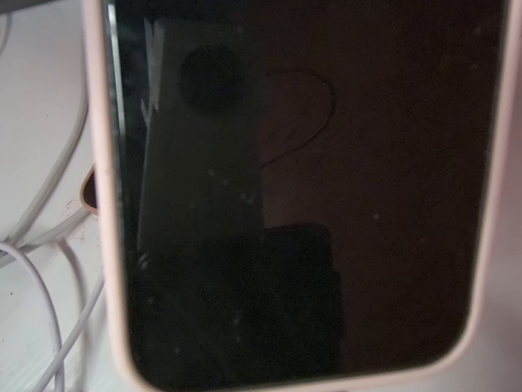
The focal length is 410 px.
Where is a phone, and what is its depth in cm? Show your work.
Pixel: (300, 54)
Opposite edges: (92, 134), (511, 103)
Apparent span = √((511 - 92)² + (134 - 103)²) = 420 px
Physical span ≈ 7.7 cm
Depth = focal length × physical span / apparent span = 410 × 7.7 / 420 = 7.5 cm
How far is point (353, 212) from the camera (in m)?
0.079
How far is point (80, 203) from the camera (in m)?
0.252
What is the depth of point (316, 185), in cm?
7.7
